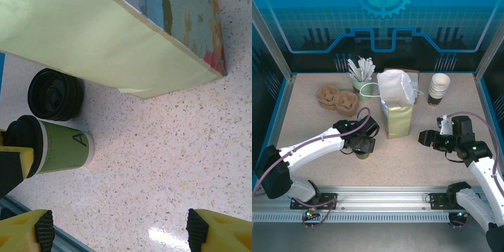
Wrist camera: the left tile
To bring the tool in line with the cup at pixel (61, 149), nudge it left.
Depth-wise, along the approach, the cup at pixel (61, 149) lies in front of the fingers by 218 mm.
